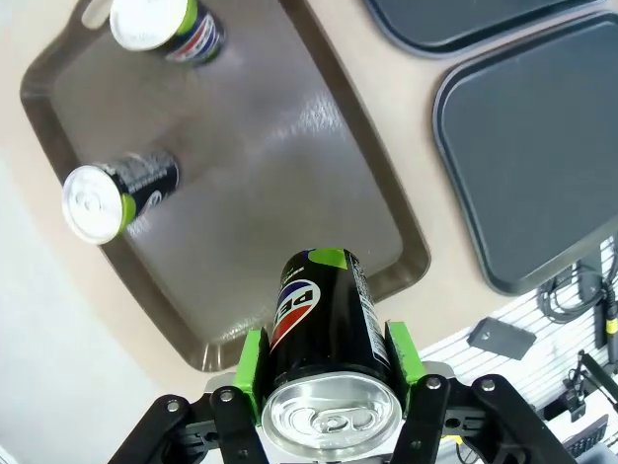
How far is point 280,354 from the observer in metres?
0.123

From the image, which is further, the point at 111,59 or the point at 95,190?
the point at 111,59

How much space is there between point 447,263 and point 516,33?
0.253m

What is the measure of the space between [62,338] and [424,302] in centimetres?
47.1

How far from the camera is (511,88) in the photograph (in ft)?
0.966

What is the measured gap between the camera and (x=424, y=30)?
277 mm

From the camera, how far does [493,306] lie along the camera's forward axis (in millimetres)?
382

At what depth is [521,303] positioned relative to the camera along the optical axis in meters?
0.556

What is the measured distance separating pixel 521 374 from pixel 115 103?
82.9cm

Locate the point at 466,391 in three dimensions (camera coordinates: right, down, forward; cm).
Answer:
(5.0, 5.0, 9.8)

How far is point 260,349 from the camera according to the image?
0.131m

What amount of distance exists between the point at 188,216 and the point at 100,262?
0.127m

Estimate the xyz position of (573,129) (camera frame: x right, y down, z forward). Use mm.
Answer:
(291, -114, 307)

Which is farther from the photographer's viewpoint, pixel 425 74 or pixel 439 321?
pixel 439 321

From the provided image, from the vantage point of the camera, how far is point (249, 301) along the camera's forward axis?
1.205 feet

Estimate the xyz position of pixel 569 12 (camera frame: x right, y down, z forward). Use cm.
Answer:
(28.2, -24.1, 26.0)

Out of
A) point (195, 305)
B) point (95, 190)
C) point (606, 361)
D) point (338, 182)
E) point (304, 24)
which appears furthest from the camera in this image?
point (606, 361)

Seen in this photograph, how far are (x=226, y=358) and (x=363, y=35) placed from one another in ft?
1.182

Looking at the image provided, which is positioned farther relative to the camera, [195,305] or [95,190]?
[195,305]

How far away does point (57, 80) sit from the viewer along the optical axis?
0.282 m

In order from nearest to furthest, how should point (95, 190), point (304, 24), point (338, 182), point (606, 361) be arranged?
point (95, 190)
point (304, 24)
point (338, 182)
point (606, 361)

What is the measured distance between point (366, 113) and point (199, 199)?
17.1cm

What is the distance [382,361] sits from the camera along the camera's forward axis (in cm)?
11.5
